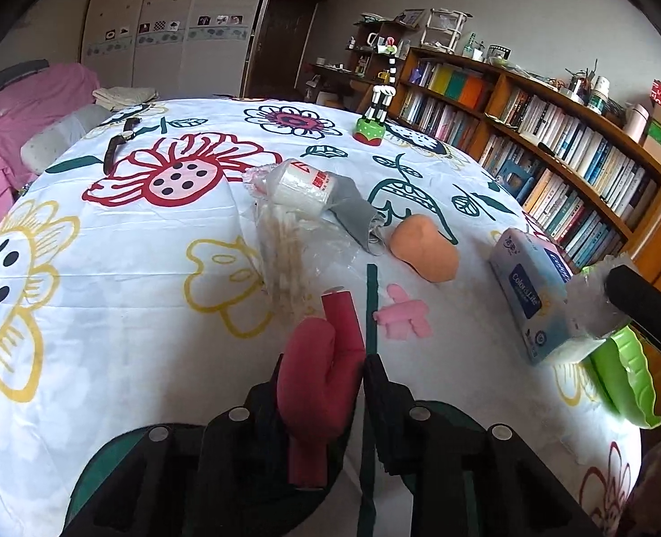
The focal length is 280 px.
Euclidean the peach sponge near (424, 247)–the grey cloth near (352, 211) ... 0.060 m
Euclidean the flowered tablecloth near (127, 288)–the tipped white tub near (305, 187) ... 0.135 m
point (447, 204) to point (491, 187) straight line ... 0.222 m
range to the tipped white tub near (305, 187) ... 0.188 m
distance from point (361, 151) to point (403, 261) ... 0.210 m
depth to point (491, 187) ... 0.445 m
